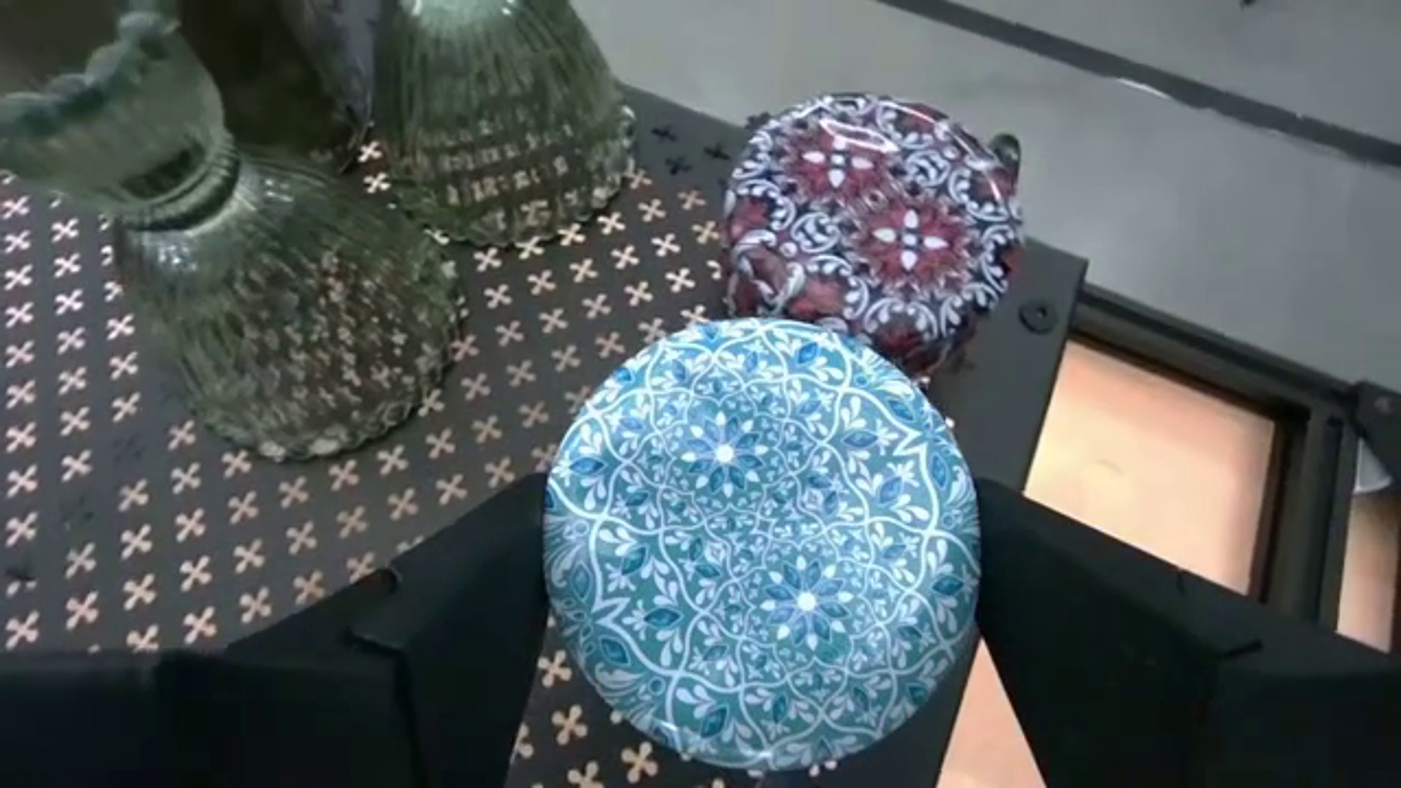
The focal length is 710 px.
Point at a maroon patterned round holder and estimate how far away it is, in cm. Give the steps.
Location: (876, 202)
Edges: (732, 176), (1013, 273)
Size in pixels = sqrt((1013 - 732)^2 + (273 - 176)^2) = 297 px
Physical size ≈ 6.0 cm
Depth = focal length * physical size / size in pixels = 710 * 6.0 / 297 = 14.3 cm
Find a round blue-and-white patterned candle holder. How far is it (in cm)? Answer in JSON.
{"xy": [765, 537], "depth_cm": 9.8}
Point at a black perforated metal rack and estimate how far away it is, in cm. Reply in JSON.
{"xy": [132, 550], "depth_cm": 15.7}
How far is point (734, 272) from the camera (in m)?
0.149
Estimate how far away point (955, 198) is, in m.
0.146
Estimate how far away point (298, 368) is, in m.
0.147
